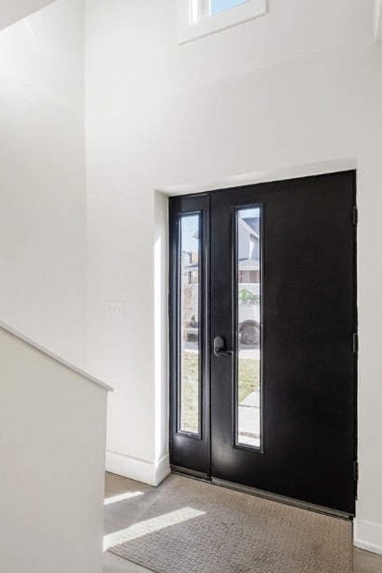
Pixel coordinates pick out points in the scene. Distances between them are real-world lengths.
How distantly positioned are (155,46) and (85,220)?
4.40 feet

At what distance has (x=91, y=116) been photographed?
266 cm

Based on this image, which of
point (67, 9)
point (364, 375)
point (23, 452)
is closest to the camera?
point (23, 452)

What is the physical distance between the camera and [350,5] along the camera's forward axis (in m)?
1.82

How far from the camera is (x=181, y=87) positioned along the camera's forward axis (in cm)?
231

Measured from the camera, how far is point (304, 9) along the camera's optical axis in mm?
1924

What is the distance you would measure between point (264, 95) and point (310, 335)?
1489mm

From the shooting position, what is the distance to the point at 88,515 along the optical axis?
119cm

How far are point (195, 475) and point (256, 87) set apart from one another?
2666 millimetres

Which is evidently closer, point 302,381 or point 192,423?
point 302,381

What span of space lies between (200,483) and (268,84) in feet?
8.76

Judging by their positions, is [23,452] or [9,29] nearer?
[23,452]

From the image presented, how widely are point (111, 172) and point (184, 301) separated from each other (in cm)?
113

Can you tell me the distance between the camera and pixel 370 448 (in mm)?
1764

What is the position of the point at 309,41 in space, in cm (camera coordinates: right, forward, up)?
(68, 192, 141)

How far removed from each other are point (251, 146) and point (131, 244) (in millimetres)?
1066

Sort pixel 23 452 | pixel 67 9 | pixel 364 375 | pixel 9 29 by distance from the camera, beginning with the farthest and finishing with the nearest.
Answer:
pixel 67 9, pixel 9 29, pixel 364 375, pixel 23 452

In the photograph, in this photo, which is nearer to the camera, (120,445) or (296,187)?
(296,187)

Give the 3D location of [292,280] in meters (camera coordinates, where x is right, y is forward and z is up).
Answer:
(0.64, 2.09, 0.04)

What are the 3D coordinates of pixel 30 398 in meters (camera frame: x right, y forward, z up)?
(-0.44, 0.95, -0.31)

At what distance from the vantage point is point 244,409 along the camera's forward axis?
228cm

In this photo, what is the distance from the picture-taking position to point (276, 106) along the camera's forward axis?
200 centimetres

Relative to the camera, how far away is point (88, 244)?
2.68 m
